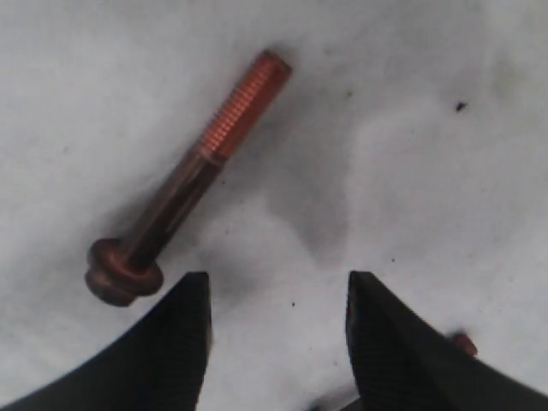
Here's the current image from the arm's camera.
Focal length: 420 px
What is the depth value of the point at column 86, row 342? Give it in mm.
Approximately 138 mm.
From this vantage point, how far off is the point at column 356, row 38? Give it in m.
Approximately 0.111 m.
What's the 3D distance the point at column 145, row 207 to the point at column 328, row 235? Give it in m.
Approximately 0.058 m.
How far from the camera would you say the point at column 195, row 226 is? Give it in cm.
Approximately 12.7 cm.
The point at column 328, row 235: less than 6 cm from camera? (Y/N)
N.
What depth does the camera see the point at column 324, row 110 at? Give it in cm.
Approximately 11.9 cm.
